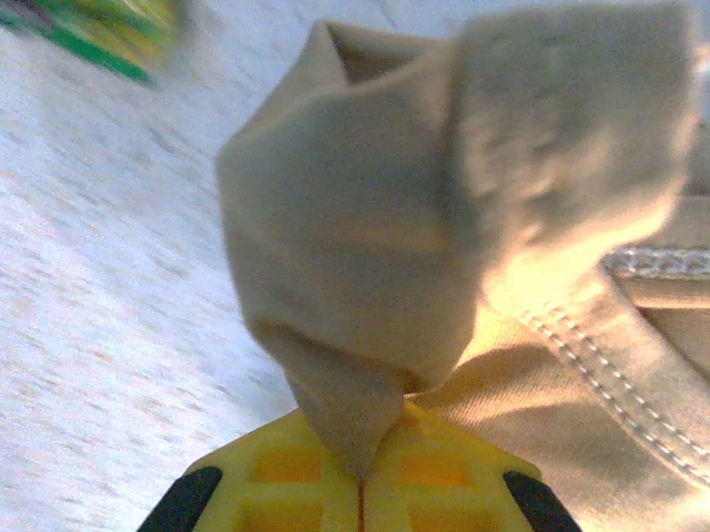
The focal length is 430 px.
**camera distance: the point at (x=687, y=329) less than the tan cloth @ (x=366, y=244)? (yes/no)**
No

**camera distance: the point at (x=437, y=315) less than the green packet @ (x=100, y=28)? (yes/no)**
Yes

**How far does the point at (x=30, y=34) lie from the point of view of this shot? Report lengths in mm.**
114 mm

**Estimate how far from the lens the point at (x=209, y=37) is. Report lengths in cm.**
10.3 cm

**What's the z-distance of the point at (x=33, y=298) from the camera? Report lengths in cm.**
14.2 cm

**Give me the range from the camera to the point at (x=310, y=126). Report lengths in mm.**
68 mm

